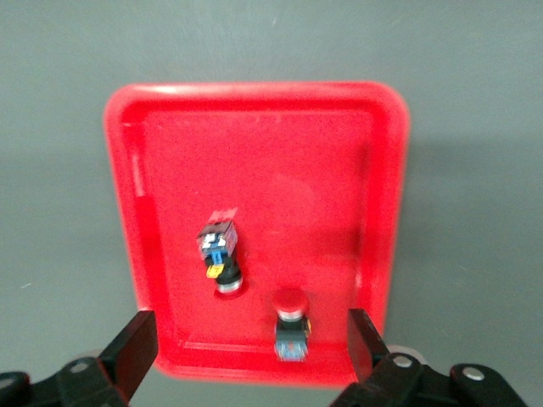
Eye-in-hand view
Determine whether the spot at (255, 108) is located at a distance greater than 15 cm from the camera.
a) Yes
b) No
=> a) Yes
